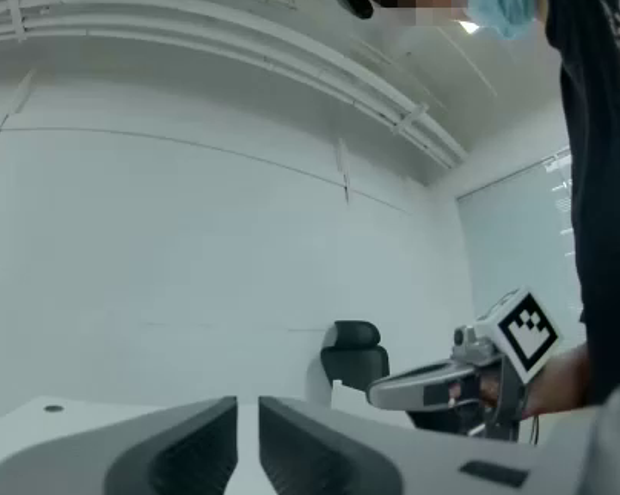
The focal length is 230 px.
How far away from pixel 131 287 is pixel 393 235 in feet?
6.567

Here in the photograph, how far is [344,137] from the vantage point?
217.4 centimetres

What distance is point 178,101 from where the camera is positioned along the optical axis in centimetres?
132.1

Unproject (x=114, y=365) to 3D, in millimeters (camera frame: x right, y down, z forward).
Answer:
(-836, 505, 688)

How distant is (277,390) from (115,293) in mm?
966

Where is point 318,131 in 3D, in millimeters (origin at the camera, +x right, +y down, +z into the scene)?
(101, -1014, 1992)

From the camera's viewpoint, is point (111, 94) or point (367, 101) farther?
point (367, 101)

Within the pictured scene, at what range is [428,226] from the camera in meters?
2.551

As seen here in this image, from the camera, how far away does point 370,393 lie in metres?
0.198

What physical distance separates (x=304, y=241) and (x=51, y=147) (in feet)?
5.360

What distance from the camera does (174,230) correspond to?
1051 millimetres

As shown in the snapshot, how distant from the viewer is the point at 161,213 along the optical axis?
103.9 cm

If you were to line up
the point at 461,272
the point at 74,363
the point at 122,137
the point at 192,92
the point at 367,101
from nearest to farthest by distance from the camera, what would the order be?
the point at 74,363 < the point at 122,137 < the point at 192,92 < the point at 367,101 < the point at 461,272

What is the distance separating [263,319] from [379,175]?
180.0 centimetres

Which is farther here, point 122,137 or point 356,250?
point 356,250

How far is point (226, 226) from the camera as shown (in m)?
1.225

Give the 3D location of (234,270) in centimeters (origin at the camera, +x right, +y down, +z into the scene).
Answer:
(-39.6, 11.7, 116.8)

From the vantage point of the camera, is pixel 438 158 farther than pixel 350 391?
Yes

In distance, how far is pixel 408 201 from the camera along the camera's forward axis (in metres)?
2.447

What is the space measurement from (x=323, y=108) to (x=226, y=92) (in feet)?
3.151

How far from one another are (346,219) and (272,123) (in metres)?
0.926

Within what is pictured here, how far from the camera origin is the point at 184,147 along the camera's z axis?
48.45 inches

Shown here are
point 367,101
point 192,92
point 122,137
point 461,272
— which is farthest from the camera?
point 461,272
